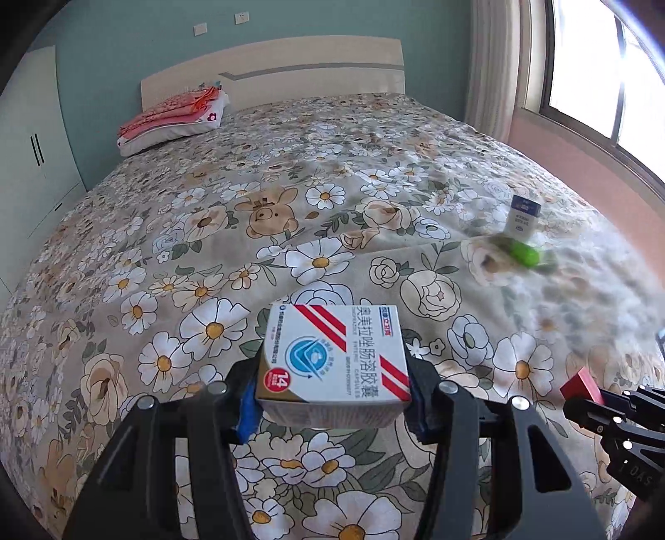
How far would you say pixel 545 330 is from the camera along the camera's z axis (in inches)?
8.09

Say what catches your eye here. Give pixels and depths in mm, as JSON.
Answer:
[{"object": "pale wooden headboard", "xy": [312, 79], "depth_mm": 1243}, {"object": "white cardboard medicine box", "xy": [334, 357], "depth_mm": 89}, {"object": "floral bedspread", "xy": [207, 232], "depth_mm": 348}]

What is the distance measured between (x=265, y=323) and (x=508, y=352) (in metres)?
0.23

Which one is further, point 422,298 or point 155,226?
point 155,226

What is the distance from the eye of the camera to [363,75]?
4.161 feet

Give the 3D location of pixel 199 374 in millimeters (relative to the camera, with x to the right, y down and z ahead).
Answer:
(-118, 86, 187)

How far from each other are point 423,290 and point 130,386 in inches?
12.43

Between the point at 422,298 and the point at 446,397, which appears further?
the point at 422,298

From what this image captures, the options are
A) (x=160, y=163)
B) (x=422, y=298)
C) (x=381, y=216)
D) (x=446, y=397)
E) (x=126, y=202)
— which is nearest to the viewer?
(x=446, y=397)

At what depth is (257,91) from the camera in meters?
1.23

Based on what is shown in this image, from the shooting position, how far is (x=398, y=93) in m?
1.36

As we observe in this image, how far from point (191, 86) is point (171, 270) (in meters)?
1.60

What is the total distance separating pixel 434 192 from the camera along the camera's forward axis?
0.41 m

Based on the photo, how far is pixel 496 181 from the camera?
1.494ft

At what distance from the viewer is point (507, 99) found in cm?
102.3

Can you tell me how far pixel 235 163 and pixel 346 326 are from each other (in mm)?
630

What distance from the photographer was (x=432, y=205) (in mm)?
374

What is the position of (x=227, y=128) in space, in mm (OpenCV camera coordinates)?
(-506, -690, 966)
